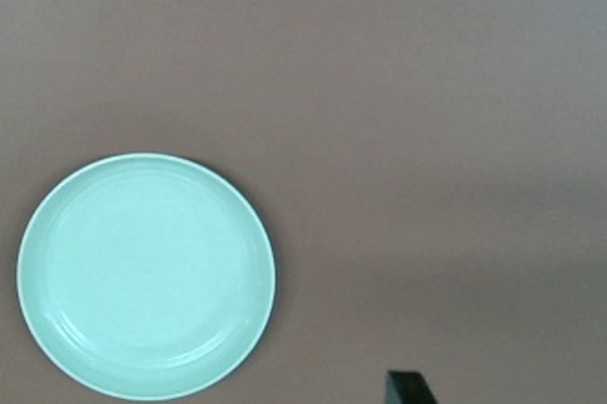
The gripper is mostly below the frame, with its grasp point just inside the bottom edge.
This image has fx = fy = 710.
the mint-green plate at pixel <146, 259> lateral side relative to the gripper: left
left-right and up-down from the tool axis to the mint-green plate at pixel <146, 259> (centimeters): 5.2 left; 8.9 down
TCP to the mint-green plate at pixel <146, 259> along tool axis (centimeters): 39.0
